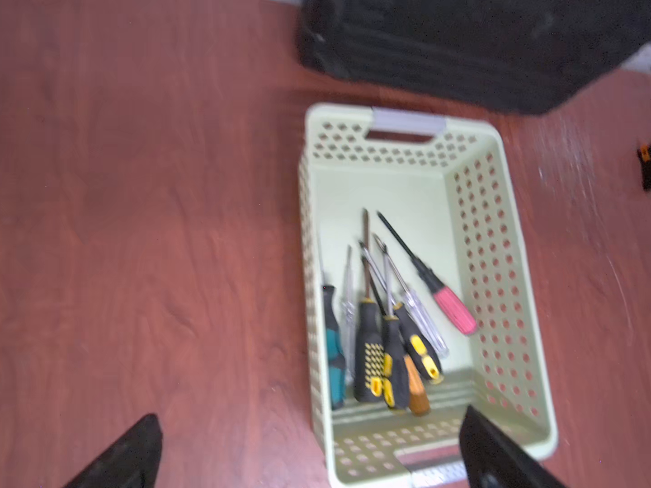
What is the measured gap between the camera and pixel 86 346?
26.2 centimetres

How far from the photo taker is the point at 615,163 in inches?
19.58

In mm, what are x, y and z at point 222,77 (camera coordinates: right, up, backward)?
(-122, 183, -353)

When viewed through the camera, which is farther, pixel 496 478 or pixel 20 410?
pixel 20 410

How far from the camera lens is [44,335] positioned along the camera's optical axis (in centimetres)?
25.5

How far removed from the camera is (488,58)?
373mm

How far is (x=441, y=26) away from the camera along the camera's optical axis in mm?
331

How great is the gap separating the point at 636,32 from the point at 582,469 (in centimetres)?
46.9

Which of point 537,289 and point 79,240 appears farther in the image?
point 537,289

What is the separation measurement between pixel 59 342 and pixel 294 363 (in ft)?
0.686

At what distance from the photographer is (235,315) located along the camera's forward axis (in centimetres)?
30.0

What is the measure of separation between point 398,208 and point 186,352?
0.885 ft

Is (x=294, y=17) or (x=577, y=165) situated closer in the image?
(x=294, y=17)

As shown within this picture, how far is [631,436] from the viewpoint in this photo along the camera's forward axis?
392mm

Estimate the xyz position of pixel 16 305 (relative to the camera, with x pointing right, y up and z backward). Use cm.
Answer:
(-26.8, -5.0, -25.4)

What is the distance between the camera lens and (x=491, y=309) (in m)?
0.336

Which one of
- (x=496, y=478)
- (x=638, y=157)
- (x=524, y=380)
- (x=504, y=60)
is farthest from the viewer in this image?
(x=638, y=157)

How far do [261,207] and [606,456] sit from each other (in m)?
0.496

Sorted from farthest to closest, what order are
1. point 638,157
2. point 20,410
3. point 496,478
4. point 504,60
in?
point 638,157, point 504,60, point 20,410, point 496,478

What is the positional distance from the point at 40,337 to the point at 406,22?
45.0 cm

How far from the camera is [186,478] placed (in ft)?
0.857

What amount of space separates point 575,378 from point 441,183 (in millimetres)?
283

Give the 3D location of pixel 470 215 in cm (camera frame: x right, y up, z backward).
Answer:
(16.8, 3.1, -35.8)
